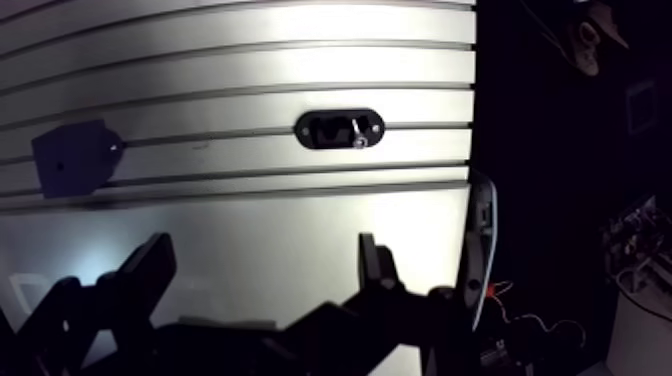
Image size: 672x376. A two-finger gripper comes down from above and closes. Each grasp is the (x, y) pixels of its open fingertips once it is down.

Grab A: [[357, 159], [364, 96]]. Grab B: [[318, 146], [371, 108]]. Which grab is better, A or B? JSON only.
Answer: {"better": "A", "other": "too_narrow"}

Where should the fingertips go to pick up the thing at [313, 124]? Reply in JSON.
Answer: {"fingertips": [[337, 100], [339, 155]]}

